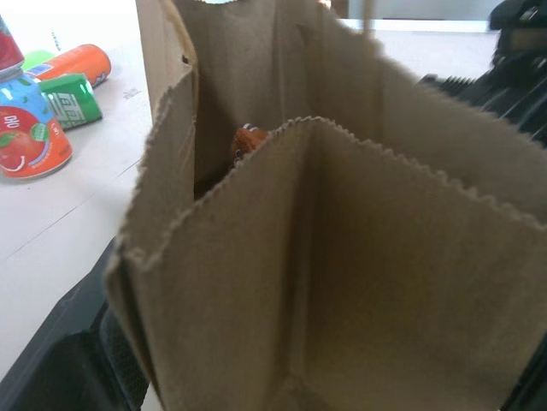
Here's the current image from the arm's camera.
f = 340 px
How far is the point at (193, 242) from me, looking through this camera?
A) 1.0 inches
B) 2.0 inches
B
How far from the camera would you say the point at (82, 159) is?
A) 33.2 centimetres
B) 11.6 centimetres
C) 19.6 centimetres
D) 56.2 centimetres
A
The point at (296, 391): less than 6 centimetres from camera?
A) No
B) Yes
A
